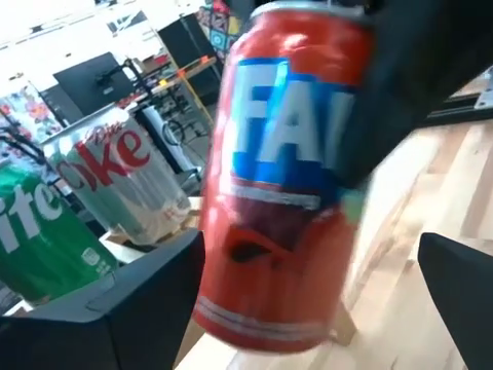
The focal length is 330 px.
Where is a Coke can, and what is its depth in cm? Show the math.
Position in the image: (102, 154)
Edge pixels: (78, 122), (163, 235)
Size in pixels = √((163 - 78)² + (235 - 122)²) = 141 px
Real size ≈ 11.6 cm
Depth = focal length × real size / size in pixels = 330 × 11.6 / 141 = 27.1 cm
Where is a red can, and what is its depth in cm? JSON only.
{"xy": [280, 220], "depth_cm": 10.9}
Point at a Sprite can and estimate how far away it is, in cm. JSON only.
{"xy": [20, 234], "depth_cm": 22.2}
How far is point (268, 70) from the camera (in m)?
0.105
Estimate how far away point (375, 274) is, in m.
0.386
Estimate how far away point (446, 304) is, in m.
0.092
